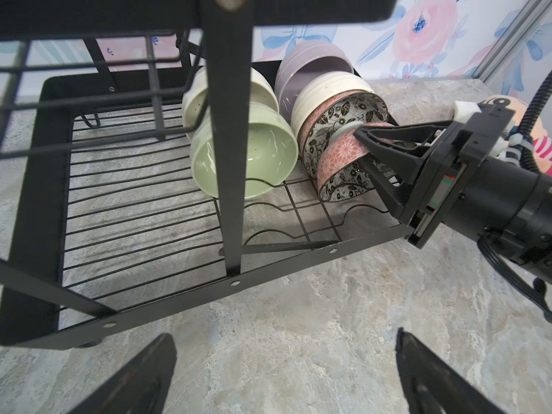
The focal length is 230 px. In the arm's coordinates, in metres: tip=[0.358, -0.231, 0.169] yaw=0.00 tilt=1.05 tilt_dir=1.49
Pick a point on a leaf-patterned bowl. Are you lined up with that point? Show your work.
Leaf-patterned bowl: pixel (348, 107)
Going straight down, the gripper lands at: (266, 359)
Offset right in the picture ≈ 0.091 m
Offset up in the picture ≈ 0.262 m
Picture right, in the arm's axes = (cos(yaw), sin(yaw)) = (cos(0.00), sin(0.00)) = (1.000, 0.000)
Picture up, in the arm's axes = (-sin(yaw), cos(yaw)) = (0.000, 1.000)
Move = offset right × picture right + offset up × picture up = 0.091 × (1.000, 0.000) + 0.262 × (0.000, 1.000) = (0.091, 0.262) m
Goal = tip + move = (0.358, -0.231) + (0.091, 0.262) = (0.449, 0.031) m
Length of the move = √(0.091² + 0.262²) = 0.277 m
Lined up (within 0.02 m)? 0.277 ≥ 0.02, so no
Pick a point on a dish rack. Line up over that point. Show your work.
Dish rack: pixel (129, 249)
Going straight down, the gripper lands at: (266, 359)
Offset right in the picture ≈ -0.154 m
Offset up in the picture ≈ 0.097 m
Picture right, in the arm's axes = (cos(yaw), sin(yaw)) = (cos(0.00), sin(0.00)) = (1.000, 0.000)
Picture up, in the arm's axes = (-sin(yaw), cos(yaw)) = (0.000, 1.000)
Move = offset right × picture right + offset up × picture up = -0.154 × (1.000, 0.000) + 0.097 × (0.000, 1.000) = (-0.154, 0.097) m
Goal = tip + move = (0.358, -0.231) + (-0.154, 0.097) = (0.204, -0.134) m
Length of the move = √((-0.154)² + 0.097²) = 0.182 m
Already lined up (within 0.02 m)? 0.182 ≥ 0.02, so no
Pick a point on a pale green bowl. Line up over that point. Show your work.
Pale green bowl: pixel (272, 151)
Going straight down, the gripper lands at: (266, 359)
Offset right in the picture ≈ -0.005 m, after correcting for the viewing angle (in raw pixels, the point is right of the landing spot)
Offset up in the picture ≈ 0.196 m
Picture right, in the arm's axes = (cos(yaw), sin(yaw)) = (cos(0.00), sin(0.00)) = (1.000, 0.000)
Picture up, in the arm's axes = (-sin(yaw), cos(yaw)) = (0.000, 1.000)
Move = offset right × picture right + offset up × picture up = -0.005 × (1.000, 0.000) + 0.196 × (0.000, 1.000) = (-0.005, 0.196) m
Goal = tip + move = (0.358, -0.231) + (-0.005, 0.196) = (0.353, -0.035) m
Length of the move = √((-0.005)² + 0.196²) = 0.196 m
Already lined up (within 0.02 m)? 0.196 ≥ 0.02, so no
